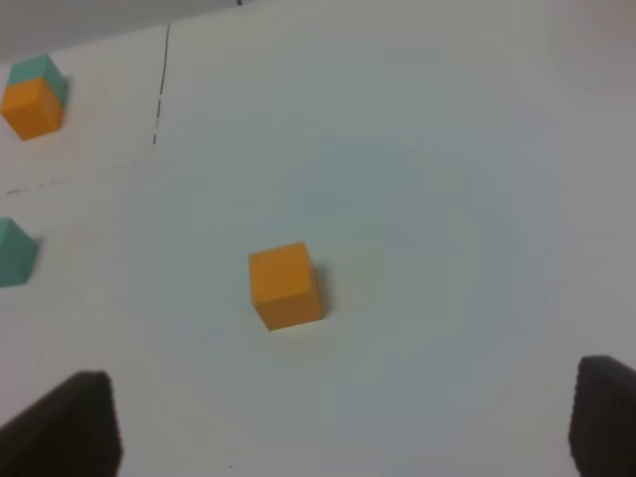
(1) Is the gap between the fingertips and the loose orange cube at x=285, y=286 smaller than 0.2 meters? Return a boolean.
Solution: False
